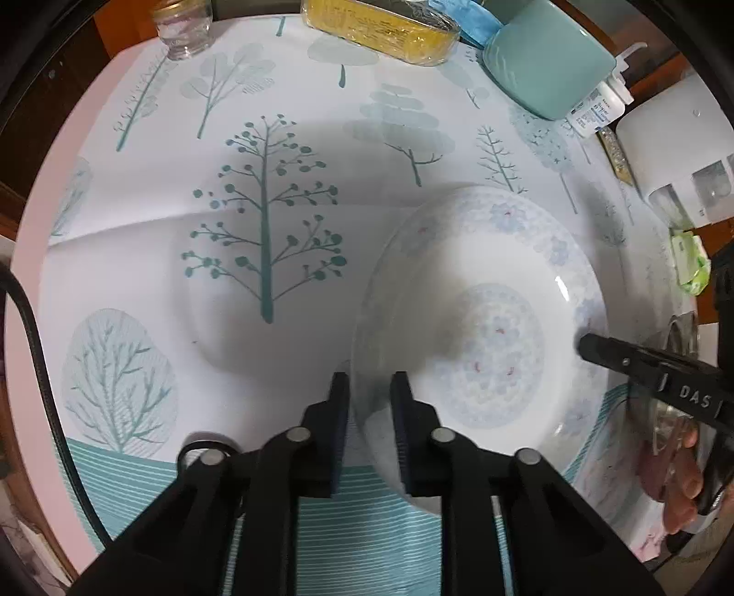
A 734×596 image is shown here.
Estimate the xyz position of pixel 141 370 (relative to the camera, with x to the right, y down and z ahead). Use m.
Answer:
(-0.113, 0.030, 0.108)

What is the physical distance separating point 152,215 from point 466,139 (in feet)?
0.676

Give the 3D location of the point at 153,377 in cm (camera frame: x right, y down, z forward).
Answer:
(-10.6, 3.3, 10.9)

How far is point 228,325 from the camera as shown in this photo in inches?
4.75

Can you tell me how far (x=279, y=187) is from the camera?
13.3 centimetres

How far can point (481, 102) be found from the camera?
17.4cm

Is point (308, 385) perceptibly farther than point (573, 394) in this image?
No

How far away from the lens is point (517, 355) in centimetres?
15.7

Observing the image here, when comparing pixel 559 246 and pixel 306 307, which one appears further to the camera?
pixel 559 246

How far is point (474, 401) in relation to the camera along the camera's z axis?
5.80 inches

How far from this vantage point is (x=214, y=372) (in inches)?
4.60

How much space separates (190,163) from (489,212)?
0.179 m

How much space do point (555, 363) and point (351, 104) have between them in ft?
0.730

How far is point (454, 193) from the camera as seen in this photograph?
14.4 cm

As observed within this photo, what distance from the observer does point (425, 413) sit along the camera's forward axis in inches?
3.57

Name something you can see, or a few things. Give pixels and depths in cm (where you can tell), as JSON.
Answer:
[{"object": "white pump bottle", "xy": [601, 107]}, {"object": "tree-print tablecloth", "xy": [261, 239], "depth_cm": 12.8}, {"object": "white floral plate", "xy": [486, 339], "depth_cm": 15.2}, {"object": "teal canister", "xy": [545, 74]}, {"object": "yellow-filled clear container", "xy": [380, 27]}, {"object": "glass jar", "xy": [183, 27]}]

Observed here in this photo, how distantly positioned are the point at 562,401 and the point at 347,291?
0.167m
